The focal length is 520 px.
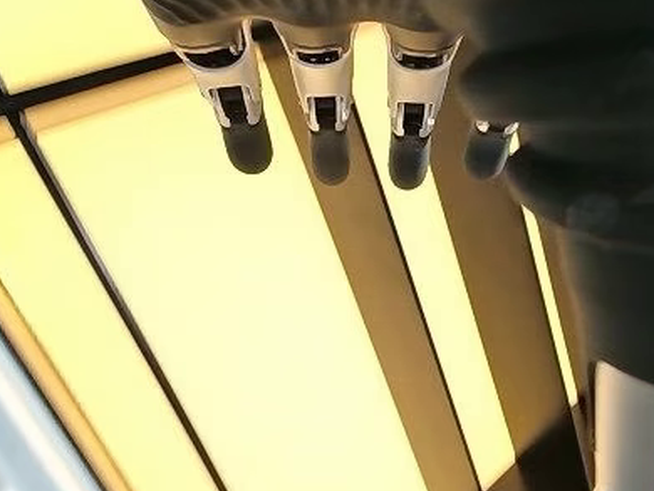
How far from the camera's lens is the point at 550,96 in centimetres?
6.3

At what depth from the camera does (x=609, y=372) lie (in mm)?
85

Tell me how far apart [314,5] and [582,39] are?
4.4 cm

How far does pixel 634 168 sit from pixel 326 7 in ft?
0.173

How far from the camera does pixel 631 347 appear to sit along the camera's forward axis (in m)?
0.077

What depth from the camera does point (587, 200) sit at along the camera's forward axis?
68 millimetres

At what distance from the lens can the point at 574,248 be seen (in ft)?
0.248

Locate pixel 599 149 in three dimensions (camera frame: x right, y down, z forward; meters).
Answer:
(0.033, -0.012, 0.063)

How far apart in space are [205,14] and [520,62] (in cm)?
5.5

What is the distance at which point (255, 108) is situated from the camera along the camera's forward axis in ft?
0.504

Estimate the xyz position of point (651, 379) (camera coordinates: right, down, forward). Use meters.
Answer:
(0.050, 0.021, 0.078)

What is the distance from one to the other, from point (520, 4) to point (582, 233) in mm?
31

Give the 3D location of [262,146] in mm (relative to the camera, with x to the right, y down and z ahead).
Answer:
(-20, -31, 169)

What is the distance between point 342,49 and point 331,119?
0.034 m

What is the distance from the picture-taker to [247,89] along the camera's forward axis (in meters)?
0.144

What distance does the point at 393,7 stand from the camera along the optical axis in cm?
8.6

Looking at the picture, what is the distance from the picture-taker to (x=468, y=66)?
73 mm
